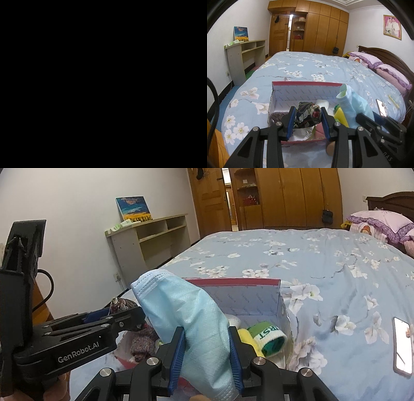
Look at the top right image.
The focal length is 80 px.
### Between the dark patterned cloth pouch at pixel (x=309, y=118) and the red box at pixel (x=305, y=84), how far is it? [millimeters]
About 168 mm.

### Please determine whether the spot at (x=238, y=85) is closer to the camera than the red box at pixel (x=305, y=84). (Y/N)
N

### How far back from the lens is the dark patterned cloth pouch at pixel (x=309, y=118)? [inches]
Somewhere near 4.1 in.

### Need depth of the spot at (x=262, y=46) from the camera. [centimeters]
It's 163.2 cm away.

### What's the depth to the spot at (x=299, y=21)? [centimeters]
It's roughly 219.3 cm from the lens.

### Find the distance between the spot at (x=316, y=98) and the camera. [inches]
Somewhere near 12.6 in.

